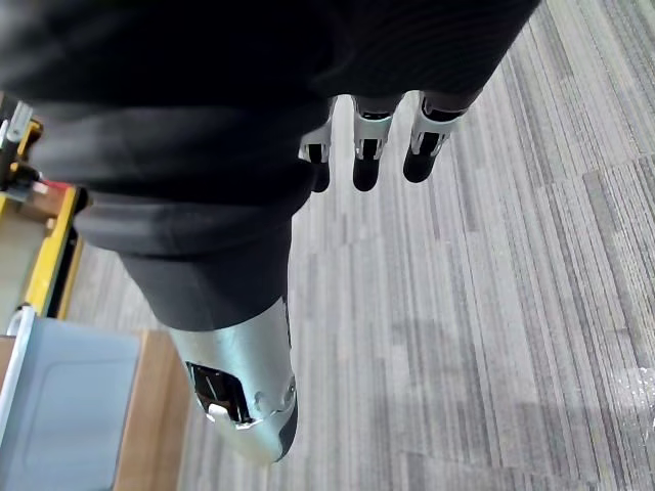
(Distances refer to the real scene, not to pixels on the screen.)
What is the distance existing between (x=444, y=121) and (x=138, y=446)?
1.23 metres

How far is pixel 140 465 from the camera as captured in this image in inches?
37.45

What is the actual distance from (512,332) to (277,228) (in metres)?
0.58

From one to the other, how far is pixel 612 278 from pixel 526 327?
0.452 ft

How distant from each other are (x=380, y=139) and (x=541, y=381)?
0.53 meters

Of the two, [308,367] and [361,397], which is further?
[308,367]

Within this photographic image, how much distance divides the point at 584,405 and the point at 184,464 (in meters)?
1.12

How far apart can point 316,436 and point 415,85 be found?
79.6 cm

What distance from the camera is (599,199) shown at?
492 mm

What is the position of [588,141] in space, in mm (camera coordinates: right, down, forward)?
(459, -192, 520)

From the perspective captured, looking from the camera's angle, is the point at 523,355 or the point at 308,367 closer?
the point at 523,355

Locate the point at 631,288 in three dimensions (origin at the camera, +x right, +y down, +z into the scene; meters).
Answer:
(0.451, 0.049, 0.438)

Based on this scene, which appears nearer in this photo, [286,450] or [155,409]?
[286,450]

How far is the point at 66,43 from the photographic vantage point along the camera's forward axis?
4.0 cm

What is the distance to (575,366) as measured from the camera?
1.497 feet

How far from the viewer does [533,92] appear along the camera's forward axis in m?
0.60

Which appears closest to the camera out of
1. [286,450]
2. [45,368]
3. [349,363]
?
[286,450]

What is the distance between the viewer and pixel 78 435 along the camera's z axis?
85.9 cm

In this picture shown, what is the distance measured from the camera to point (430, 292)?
24.80 inches

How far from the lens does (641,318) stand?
0.42 metres

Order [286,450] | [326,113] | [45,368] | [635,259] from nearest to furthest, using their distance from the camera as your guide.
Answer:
1. [326,113]
2. [286,450]
3. [635,259]
4. [45,368]

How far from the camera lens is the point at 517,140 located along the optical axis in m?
0.60

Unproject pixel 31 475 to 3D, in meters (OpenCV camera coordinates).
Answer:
(-0.727, 0.558, 0.755)
